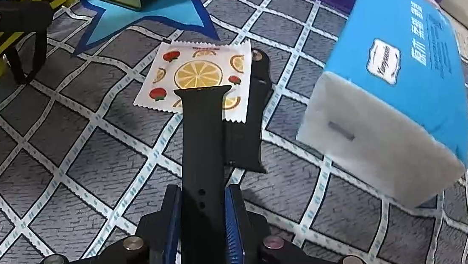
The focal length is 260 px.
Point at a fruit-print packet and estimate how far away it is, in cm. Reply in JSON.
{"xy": [179, 64], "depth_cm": 16.5}
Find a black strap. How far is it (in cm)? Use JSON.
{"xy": [40, 37], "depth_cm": 14.8}
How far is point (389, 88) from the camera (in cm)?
8.7
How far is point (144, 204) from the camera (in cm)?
12.3
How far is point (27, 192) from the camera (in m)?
0.124
